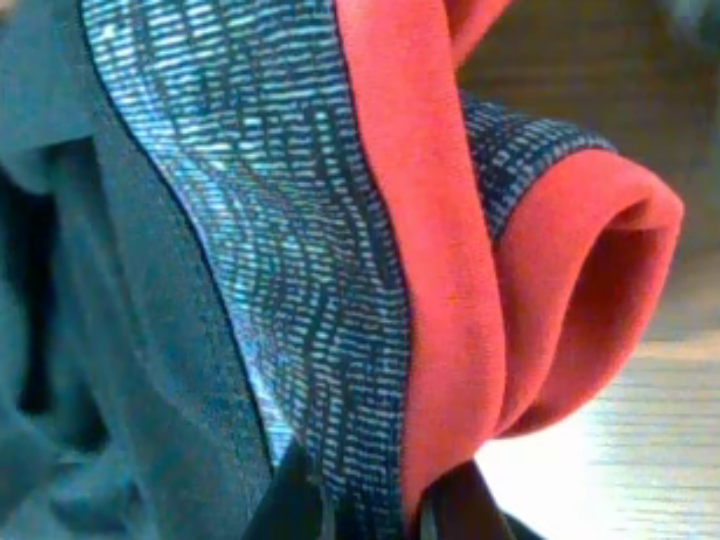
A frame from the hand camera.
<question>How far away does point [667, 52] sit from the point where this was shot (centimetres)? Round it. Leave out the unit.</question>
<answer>20</answer>
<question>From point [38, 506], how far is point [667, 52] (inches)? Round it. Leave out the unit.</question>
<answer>11</answer>
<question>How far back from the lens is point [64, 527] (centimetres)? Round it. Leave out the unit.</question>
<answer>30</answer>
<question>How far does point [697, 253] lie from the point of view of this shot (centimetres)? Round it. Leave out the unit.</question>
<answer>22</answer>
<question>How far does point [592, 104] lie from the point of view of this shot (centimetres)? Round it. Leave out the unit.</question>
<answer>21</answer>
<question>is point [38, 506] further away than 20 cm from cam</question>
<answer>yes</answer>
